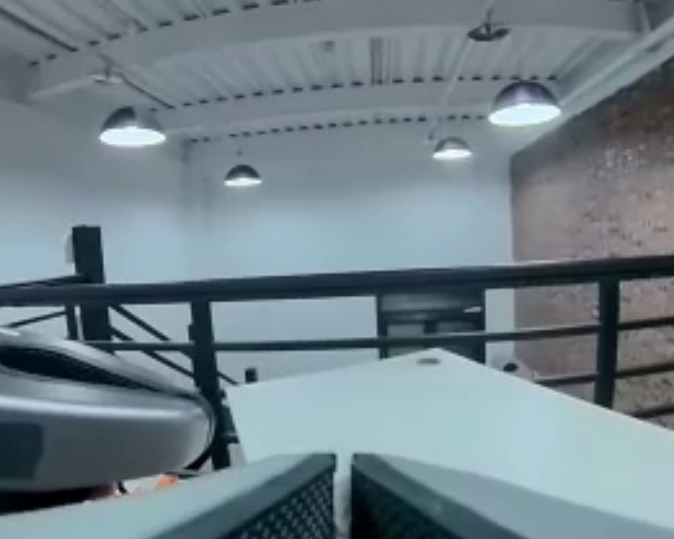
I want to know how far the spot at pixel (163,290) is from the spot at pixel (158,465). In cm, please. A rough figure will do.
133 cm
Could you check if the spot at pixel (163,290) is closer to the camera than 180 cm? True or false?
true
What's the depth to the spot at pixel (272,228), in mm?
6263 mm
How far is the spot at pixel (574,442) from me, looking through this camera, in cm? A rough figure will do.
54 cm
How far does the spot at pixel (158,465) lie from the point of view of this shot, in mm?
118 mm
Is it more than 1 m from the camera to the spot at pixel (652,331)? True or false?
true
